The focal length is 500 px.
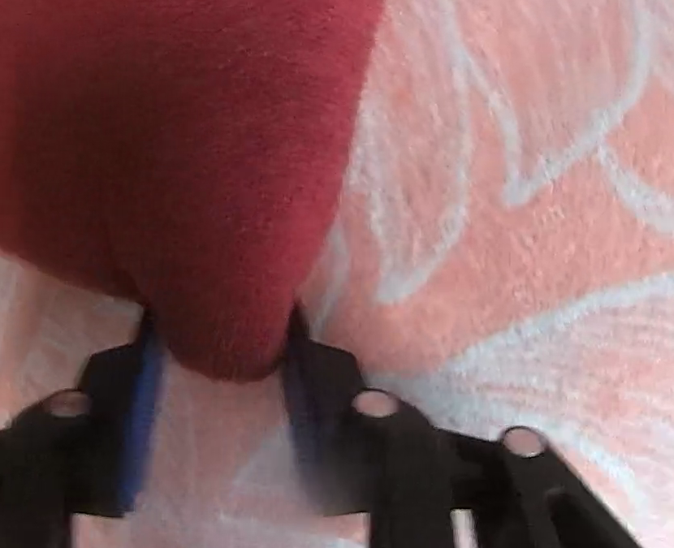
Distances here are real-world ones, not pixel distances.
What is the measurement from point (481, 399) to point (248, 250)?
0.06 m

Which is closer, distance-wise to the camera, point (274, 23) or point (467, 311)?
point (274, 23)

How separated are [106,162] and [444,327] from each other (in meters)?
0.09

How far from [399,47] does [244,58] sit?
0.148 feet

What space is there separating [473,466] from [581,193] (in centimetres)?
6.2

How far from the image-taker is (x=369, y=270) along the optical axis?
0.12 meters

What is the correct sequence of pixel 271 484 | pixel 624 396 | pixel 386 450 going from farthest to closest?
1. pixel 271 484
2. pixel 624 396
3. pixel 386 450

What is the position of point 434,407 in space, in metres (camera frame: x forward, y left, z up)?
(0.116, -0.024, -0.032)

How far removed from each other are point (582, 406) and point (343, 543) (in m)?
0.07

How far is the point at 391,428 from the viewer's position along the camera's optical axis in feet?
0.26

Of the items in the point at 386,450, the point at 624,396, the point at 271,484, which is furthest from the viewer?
the point at 271,484

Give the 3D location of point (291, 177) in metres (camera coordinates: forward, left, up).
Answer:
(0.099, 0.009, 0.019)

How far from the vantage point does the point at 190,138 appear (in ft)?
0.32

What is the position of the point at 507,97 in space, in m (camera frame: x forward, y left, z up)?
(0.108, -0.042, 0.039)

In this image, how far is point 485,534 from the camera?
0.08 meters

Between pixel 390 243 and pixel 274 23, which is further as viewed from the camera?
pixel 390 243

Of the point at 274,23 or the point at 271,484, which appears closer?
the point at 274,23

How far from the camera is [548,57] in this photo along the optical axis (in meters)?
0.10

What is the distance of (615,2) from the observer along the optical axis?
9.5 cm

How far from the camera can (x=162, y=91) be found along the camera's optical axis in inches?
3.84

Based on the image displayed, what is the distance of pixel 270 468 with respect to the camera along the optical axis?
0.415ft

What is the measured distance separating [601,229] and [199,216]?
0.09 m

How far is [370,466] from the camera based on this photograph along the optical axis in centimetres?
7.8
